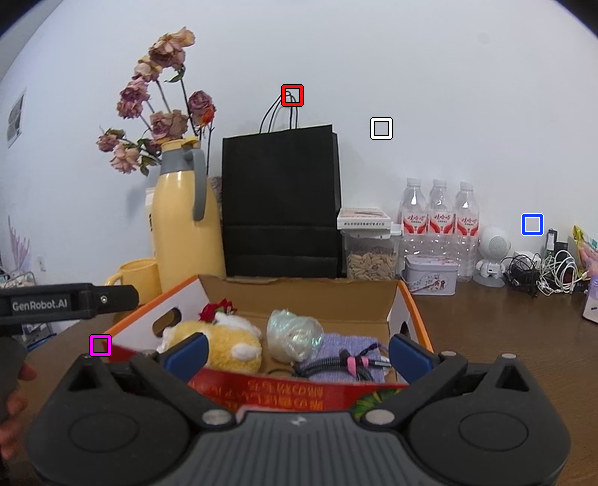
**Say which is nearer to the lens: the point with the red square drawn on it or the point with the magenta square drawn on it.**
the point with the magenta square drawn on it

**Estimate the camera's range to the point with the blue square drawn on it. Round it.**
roughly 20 inches

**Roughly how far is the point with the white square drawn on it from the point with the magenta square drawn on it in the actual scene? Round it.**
roughly 27 inches

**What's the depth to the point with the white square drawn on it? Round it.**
roughly 22 inches

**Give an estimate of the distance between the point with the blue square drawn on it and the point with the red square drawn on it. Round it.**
roughly 27 inches

